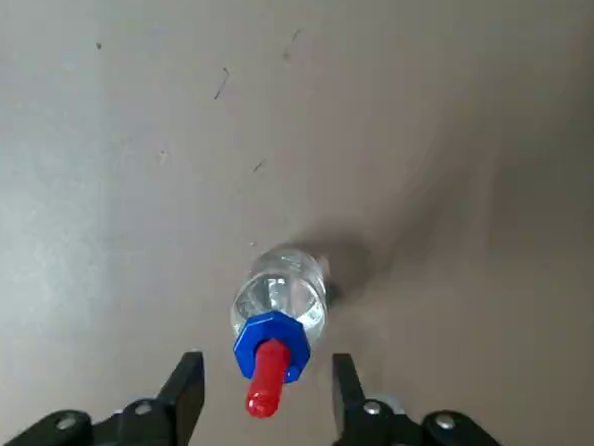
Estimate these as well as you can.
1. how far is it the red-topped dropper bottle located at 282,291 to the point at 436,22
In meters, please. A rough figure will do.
0.20 m.
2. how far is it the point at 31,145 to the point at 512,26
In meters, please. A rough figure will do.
0.33 m.
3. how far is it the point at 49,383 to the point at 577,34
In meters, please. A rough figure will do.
0.45 m.
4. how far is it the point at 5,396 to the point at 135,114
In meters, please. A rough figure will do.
0.25 m.
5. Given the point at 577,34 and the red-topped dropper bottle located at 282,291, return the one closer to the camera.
The red-topped dropper bottle located at 282,291.
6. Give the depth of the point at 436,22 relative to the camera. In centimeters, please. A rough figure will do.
25 cm.
